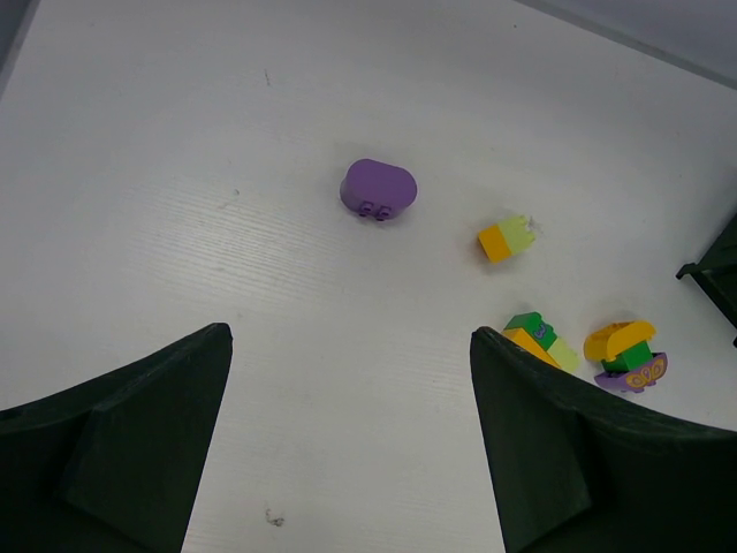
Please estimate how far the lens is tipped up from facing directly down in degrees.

19

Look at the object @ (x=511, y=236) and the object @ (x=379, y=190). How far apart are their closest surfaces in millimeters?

68

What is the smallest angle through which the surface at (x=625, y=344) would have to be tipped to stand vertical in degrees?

87

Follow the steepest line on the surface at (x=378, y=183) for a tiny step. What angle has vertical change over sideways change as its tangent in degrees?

1

